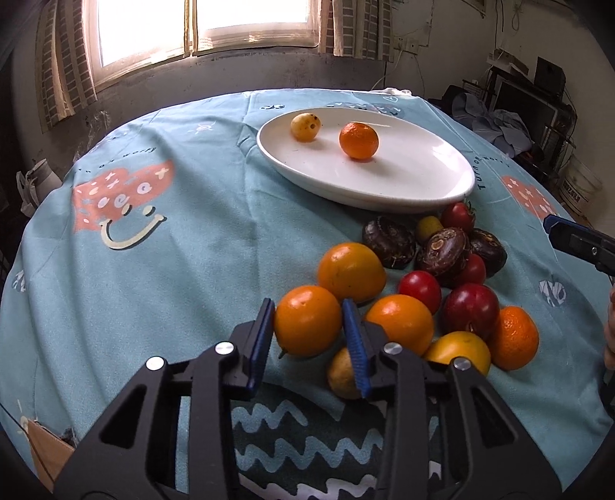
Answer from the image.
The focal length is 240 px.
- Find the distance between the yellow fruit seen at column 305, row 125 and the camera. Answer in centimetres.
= 27.1
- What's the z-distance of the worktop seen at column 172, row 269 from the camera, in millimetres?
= 150
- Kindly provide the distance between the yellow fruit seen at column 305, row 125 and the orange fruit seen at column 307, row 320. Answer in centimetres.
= 24.8
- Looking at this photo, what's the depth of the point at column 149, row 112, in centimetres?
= 75.1
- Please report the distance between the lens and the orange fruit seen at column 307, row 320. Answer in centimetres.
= 10.5
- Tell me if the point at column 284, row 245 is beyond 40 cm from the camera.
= no
